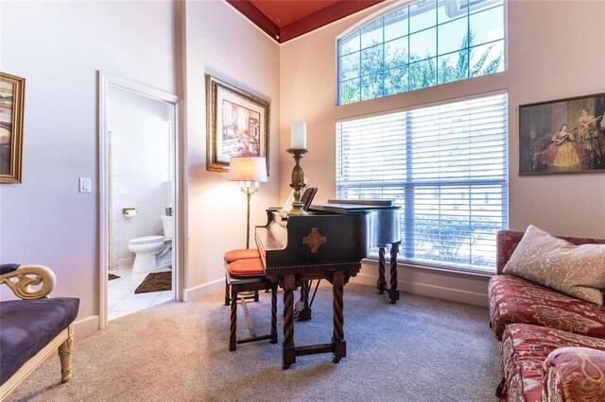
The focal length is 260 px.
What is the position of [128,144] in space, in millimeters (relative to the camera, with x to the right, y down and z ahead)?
(-2729, -880, 4109)

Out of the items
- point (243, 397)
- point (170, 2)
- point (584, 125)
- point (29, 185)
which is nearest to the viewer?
point (243, 397)

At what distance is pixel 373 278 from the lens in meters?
3.27

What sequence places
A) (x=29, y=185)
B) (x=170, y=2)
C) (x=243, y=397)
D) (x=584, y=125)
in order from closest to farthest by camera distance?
(x=243, y=397)
(x=29, y=185)
(x=584, y=125)
(x=170, y=2)

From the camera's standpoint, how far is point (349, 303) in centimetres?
271

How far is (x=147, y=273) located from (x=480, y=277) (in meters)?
4.15

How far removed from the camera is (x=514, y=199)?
249 cm

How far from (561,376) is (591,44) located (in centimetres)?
296

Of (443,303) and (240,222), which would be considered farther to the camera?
(240,222)

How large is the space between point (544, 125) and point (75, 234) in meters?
4.04

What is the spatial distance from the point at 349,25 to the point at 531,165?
2.64 metres

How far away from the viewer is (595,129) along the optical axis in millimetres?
2162

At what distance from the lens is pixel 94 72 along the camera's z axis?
6.97ft

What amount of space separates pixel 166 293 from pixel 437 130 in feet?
11.6

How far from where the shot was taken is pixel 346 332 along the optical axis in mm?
2104

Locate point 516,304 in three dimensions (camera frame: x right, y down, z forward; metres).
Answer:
(1.20, 0.58, 1.47)

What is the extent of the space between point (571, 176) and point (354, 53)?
2.70m

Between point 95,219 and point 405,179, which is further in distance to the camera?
point 405,179

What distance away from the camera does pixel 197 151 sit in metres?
2.83

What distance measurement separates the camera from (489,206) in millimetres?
2646

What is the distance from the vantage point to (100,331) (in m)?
2.12

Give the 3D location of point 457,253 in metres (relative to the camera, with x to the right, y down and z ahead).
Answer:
(1.65, 0.56, 2.80)

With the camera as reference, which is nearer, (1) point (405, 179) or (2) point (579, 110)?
(2) point (579, 110)
